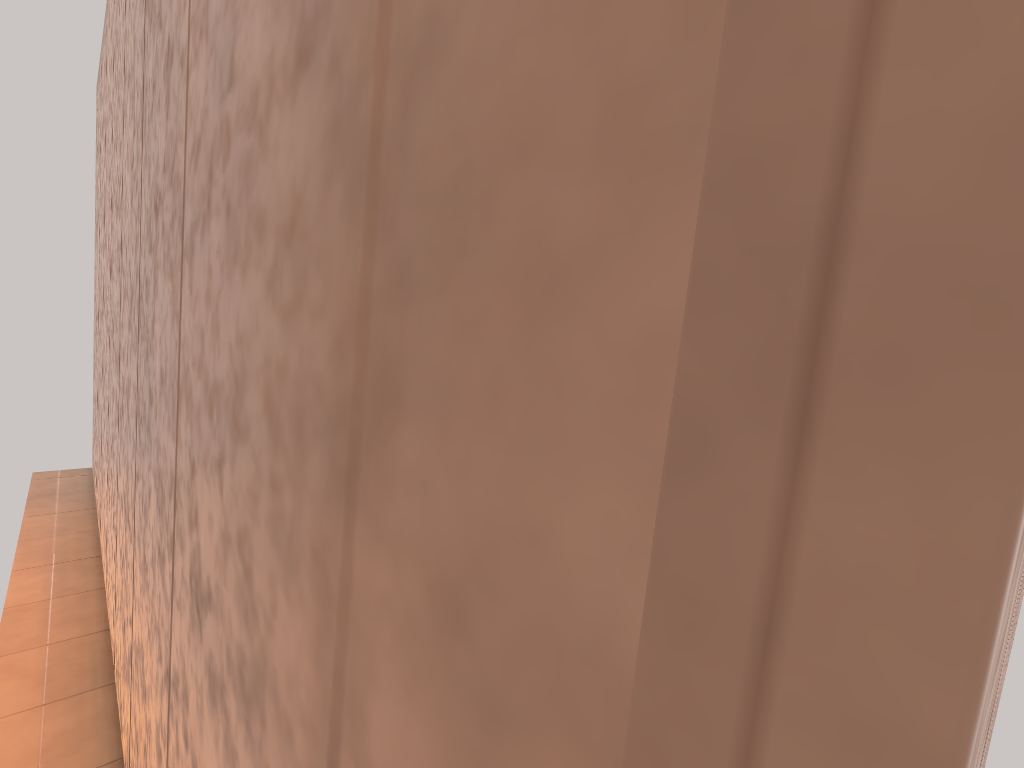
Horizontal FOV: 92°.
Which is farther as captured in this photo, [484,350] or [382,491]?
[382,491]

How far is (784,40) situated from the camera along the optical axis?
0.108 metres

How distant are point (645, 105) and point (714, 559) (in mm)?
119

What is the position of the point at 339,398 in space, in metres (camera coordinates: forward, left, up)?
(0.287, 0.100, -0.008)

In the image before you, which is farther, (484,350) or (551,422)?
(484,350)

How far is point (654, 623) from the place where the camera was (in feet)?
0.431

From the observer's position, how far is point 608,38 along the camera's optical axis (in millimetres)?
144

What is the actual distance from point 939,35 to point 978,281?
4.5 cm

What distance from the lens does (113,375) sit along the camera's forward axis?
6.077 feet

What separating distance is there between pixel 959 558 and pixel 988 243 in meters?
0.054

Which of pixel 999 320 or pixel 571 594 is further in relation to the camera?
pixel 571 594

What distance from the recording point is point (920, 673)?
0.090m

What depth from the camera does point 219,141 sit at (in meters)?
0.526

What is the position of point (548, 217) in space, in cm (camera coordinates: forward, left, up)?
(16.1, -1.2, 5.4)

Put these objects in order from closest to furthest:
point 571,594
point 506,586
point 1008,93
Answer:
point 1008,93 → point 571,594 → point 506,586

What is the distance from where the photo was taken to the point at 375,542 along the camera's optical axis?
25.2cm

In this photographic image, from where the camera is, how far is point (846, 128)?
0.326 ft

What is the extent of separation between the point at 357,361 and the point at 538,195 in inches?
5.83

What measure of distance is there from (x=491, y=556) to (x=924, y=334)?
14.3 cm

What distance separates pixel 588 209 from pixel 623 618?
0.119 meters

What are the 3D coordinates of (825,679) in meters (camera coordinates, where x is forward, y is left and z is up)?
(0.102, -0.064, -0.061)

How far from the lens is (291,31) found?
0.353 metres

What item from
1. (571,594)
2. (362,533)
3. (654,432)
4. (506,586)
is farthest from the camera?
(362,533)
